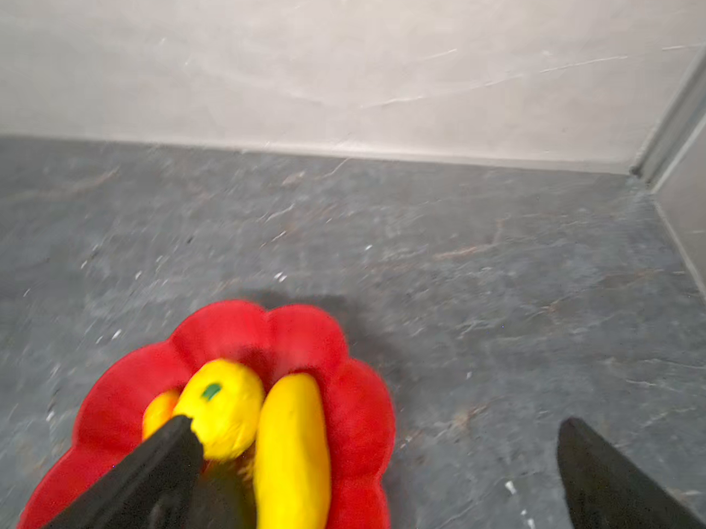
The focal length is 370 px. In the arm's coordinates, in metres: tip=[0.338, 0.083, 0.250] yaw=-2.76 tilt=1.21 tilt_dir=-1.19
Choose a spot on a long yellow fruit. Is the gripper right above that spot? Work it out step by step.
Long yellow fruit: at (292, 458)
Going straight down, the gripper lands at: (379, 519)
Offset right in the picture ≈ -0.061 m
Offset up in the picture ≈ 0.032 m
Picture right, in the arm's axes = (cos(yaw), sin(yaw)) = (cos(-2.76), sin(-2.76)) = (-0.928, -0.372)
Picture up, in the arm's axes = (-sin(yaw), cos(yaw)) = (0.372, -0.928)
Move = offset right × picture right + offset up × picture up = -0.061 × (-0.928, -0.372) + 0.032 × (0.372, -0.928) = (0.069, -0.007) m
New position = tip + move = (0.338, 0.083) + (0.069, -0.007) = (0.407, 0.076) m
Length of the move = √(0.069² + (-0.007)²) = 0.069 m
Lined up (within 0.02 m)? 0.069 ≥ 0.02, so no
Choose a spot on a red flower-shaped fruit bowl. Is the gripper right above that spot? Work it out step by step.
Red flower-shaped fruit bowl: at (288, 340)
Going straight down, the gripper lands at: (379, 519)
Offset right in the picture ≈ -0.084 m
Offset up in the picture ≈ 0.126 m
Picture right, in the arm's axes = (cos(yaw), sin(yaw)) = (cos(-2.76), sin(-2.76)) = (-0.928, -0.372)
Picture up, in the arm's axes = (-sin(yaw), cos(yaw)) = (0.372, -0.928)
Move = offset right × picture right + offset up × picture up = -0.084 × (-0.928, -0.372) + 0.126 × (0.372, -0.928) = (0.125, -0.086) m
New position = tip + move = (0.338, 0.083) + (0.125, -0.086) = (0.463, -0.003) m
Length of the move = √(0.125² + (-0.086)²) = 0.152 m
Lined up (within 0.02 m)? 0.152 ≥ 0.02, so no
